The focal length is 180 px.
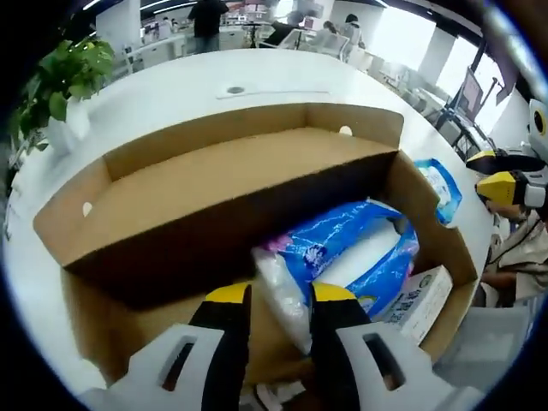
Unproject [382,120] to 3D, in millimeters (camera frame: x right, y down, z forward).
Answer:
(105, -87, 152)

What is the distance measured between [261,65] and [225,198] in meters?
0.590

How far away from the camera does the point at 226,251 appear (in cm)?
12.0

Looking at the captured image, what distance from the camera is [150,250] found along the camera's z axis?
0.082 metres

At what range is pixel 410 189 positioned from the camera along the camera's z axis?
13.7cm

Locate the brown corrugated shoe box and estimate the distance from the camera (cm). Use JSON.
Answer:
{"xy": [257, 171], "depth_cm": 11.3}

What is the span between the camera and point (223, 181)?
10.6 cm

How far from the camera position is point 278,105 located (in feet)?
0.725

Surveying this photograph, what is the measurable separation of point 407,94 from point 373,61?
2.451m

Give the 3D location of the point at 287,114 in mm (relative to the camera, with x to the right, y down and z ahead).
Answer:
(9, -126, 232)

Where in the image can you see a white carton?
(424, 300)

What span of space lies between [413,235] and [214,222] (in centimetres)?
16.0

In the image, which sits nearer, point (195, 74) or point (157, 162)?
point (157, 162)

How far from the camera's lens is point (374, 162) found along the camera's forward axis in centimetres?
13.4

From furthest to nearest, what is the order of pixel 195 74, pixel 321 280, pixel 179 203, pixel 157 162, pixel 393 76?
pixel 393 76, pixel 195 74, pixel 157 162, pixel 321 280, pixel 179 203

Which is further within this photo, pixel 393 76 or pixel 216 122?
pixel 393 76

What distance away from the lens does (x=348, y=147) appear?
0.145m

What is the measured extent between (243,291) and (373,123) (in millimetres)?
195

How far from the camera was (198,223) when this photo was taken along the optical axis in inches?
3.48
